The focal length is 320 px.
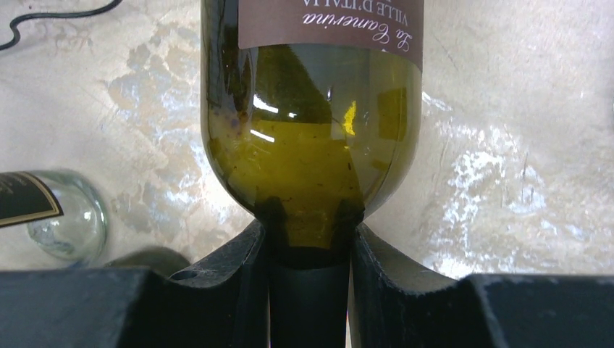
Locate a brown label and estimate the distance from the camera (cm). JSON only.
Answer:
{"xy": [333, 23], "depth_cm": 8.5}

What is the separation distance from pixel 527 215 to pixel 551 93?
6.2cm

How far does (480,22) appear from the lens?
156mm

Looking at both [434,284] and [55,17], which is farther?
[55,17]

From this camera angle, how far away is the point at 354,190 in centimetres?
9.6

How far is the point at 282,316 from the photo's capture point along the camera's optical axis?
10.7cm

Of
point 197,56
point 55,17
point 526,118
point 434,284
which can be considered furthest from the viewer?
point 55,17

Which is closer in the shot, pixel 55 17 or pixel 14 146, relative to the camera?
pixel 55 17

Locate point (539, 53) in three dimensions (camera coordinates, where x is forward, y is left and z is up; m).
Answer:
(0.151, -0.110, 0.061)

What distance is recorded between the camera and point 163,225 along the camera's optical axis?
22.2 cm

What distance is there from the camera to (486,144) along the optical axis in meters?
0.162

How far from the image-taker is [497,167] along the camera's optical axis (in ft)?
0.533

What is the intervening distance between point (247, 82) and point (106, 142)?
190 mm

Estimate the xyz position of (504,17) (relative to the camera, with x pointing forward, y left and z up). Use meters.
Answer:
(0.153, -0.094, 0.079)

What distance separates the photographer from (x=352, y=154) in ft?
0.299

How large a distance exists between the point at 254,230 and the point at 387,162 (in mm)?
53

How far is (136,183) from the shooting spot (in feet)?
0.734

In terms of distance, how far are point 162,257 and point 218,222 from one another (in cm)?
5.3
